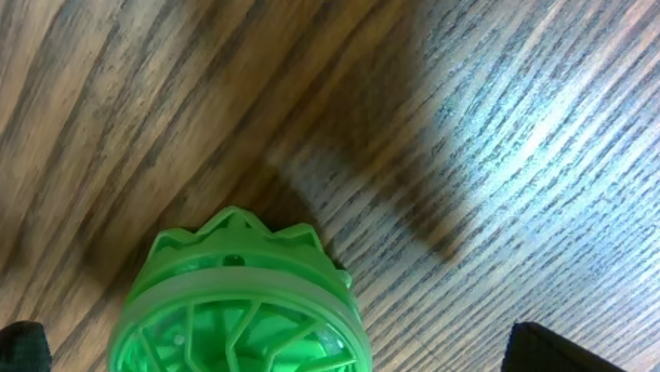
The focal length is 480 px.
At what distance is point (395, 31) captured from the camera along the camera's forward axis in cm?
8.6

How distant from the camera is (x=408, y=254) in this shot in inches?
4.40

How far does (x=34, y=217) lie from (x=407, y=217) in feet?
0.262

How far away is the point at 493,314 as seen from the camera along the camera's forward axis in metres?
0.124

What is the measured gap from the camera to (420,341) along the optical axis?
0.416 feet

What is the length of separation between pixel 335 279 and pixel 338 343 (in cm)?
1.3

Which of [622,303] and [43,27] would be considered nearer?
[43,27]

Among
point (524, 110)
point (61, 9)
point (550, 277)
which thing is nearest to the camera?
point (61, 9)

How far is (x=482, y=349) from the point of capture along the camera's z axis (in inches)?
5.13

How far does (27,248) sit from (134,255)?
0.024 meters

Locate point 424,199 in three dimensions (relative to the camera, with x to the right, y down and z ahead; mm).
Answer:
(20, 3, 105)

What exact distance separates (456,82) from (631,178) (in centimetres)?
4.5

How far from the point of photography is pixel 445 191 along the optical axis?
0.343ft

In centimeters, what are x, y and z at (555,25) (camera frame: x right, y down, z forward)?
(3.9, -2.8, 8.9)

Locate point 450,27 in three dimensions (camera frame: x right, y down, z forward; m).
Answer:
(0.021, -0.028, 0.087)

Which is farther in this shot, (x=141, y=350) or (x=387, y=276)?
(x=387, y=276)

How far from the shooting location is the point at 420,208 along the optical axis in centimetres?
10.6

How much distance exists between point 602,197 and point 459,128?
0.123ft

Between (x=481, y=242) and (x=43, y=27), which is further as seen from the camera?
(x=481, y=242)

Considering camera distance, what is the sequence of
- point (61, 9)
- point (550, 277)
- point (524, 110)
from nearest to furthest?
point (61, 9) < point (524, 110) < point (550, 277)

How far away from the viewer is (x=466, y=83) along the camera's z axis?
93 millimetres

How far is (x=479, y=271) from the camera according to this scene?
0.117 meters

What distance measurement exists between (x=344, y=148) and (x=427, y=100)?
1.8 cm
